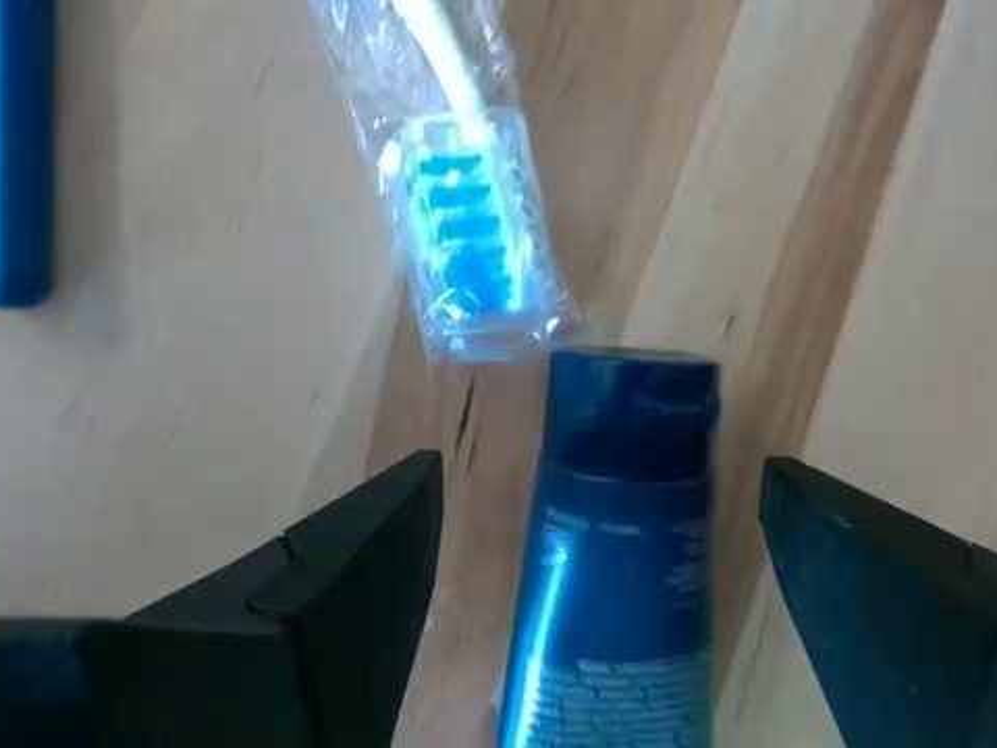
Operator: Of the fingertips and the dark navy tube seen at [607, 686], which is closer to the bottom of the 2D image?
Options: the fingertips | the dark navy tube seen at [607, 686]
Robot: the dark navy tube seen at [607, 686]
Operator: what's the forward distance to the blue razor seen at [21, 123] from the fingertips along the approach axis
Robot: 1.8 centimetres
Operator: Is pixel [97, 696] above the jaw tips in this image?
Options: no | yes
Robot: no
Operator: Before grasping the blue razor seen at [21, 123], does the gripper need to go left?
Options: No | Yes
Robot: Yes
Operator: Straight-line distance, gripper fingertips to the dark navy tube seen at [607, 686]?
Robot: 2.9 centimetres
